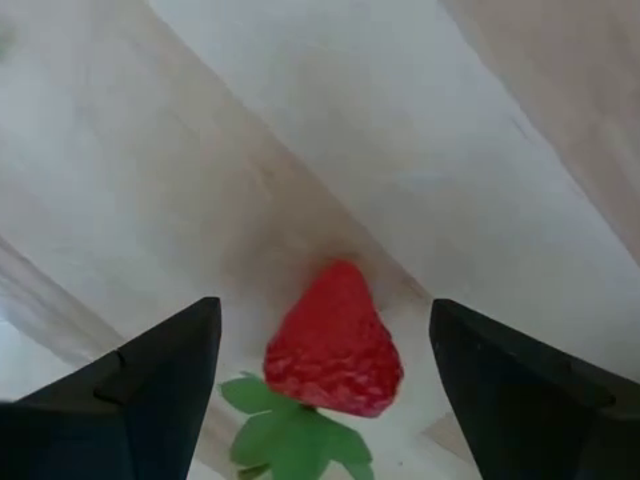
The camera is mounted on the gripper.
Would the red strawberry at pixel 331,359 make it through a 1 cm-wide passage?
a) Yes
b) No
b
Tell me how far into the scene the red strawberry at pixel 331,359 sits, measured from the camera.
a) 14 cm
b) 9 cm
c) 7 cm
b
